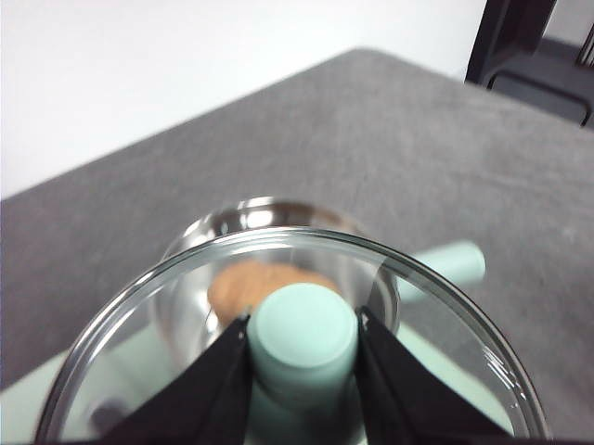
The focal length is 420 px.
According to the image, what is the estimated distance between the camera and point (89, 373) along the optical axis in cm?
14.0

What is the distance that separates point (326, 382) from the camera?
0.312 ft

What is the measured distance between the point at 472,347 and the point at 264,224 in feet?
0.614

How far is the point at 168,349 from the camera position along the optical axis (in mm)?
156

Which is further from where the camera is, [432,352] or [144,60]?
[144,60]

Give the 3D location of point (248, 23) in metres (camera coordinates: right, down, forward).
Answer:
(-0.087, -0.312, 0.661)

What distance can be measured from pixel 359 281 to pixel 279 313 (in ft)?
0.256

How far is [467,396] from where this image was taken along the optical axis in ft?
0.504

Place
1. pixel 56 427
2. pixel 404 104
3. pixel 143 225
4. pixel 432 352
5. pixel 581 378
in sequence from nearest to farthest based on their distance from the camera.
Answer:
pixel 56 427, pixel 432 352, pixel 581 378, pixel 143 225, pixel 404 104

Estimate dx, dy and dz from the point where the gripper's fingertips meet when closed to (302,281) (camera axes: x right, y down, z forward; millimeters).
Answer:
(-2, -5, 52)

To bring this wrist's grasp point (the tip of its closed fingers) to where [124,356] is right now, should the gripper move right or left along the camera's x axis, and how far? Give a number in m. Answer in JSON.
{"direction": "left", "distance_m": 0.063}

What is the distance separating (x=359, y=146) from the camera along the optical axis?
0.634 m

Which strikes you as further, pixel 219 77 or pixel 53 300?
pixel 219 77

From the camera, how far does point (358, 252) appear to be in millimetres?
174

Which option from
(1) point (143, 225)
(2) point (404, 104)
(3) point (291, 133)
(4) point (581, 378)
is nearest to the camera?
(4) point (581, 378)

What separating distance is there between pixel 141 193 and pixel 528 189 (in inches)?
20.17

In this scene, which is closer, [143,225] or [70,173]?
[143,225]

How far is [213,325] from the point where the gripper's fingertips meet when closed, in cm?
5.6

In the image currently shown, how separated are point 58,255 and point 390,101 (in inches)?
22.06

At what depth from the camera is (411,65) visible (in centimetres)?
84.6

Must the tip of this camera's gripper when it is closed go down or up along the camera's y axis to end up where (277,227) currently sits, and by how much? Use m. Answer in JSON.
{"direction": "up", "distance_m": 0.028}

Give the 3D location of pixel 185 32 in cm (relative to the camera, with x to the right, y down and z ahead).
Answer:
(-16.5, -26.5, 59.1)

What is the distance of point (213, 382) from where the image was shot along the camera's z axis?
83 millimetres

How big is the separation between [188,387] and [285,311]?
3.0 cm

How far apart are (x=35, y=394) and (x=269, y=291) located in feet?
0.638

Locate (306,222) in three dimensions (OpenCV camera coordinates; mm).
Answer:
(2, -1, 319)

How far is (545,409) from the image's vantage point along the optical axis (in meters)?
0.358
